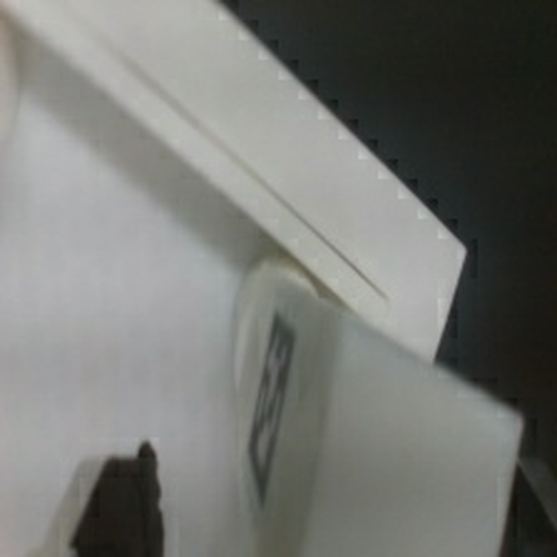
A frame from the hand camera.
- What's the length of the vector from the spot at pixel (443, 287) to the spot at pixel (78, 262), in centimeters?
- It's about 12.4 centimeters.
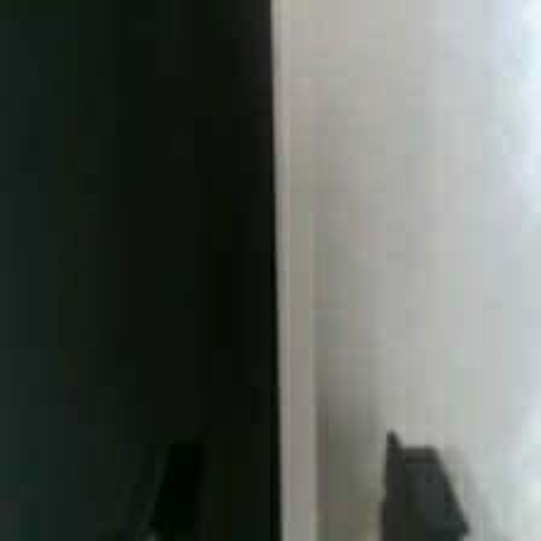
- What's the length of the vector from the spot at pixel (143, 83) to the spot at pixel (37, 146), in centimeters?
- It's about 2.9 centimeters.
